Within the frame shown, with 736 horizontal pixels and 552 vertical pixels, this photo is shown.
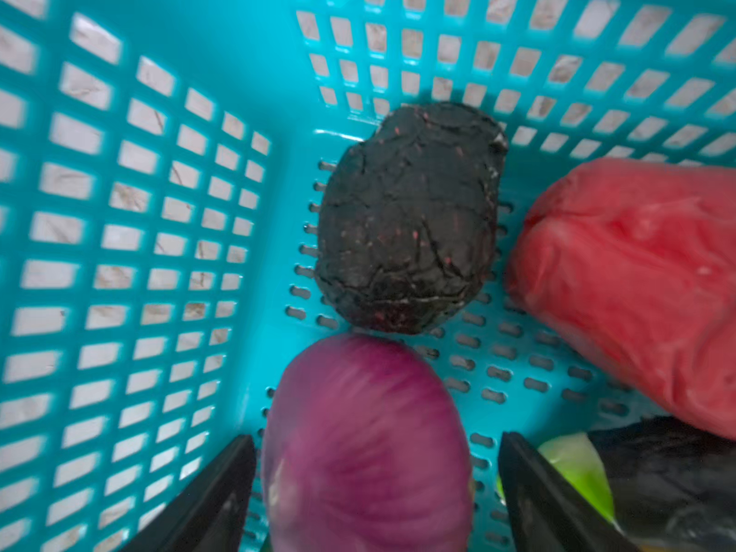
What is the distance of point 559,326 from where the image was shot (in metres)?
0.10

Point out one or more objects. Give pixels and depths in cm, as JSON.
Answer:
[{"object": "purple onion", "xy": [369, 445], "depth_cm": 7.6}]

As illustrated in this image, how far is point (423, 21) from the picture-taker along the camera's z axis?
0.278 ft

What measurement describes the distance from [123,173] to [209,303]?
0.05 m

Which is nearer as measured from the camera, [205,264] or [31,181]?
[31,181]

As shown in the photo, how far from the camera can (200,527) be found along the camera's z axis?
69 mm

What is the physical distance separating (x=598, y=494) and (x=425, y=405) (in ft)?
0.21

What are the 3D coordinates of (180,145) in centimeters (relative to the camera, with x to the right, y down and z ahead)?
(-5.8, -3.8, 9.8)

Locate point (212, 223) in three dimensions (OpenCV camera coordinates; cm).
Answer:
(-5.5, -1.8, 11.3)

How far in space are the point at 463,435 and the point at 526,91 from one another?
4.00 inches

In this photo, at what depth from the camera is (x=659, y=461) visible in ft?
0.29

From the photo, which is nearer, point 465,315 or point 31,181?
point 31,181

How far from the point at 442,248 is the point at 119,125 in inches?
3.42

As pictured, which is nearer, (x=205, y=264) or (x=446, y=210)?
(x=446, y=210)

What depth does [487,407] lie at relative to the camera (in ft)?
0.42

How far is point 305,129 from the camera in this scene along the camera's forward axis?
132 millimetres

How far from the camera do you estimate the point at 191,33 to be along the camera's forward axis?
8.6 centimetres

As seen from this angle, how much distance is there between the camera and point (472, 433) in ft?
0.43
